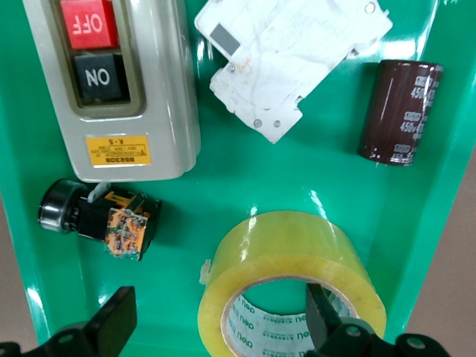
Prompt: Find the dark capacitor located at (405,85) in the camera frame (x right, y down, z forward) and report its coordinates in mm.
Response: 80, -46, 138

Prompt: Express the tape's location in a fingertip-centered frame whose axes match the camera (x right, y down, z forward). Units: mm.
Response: 34, -27, -5

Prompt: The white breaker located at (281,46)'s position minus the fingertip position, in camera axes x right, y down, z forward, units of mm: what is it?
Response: 29, -122, -36

